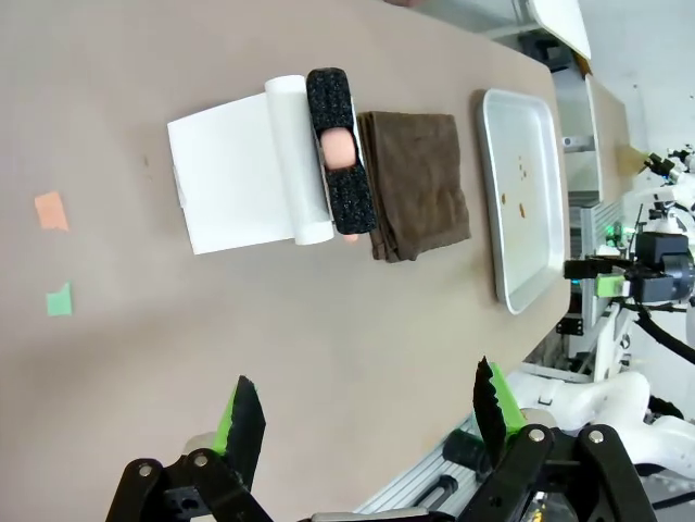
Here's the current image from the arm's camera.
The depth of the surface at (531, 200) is 0.686 m.
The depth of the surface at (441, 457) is 0.816 m.
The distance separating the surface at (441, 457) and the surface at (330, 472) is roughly 0.509 m.
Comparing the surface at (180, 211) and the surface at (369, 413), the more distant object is the surface at (369, 413).
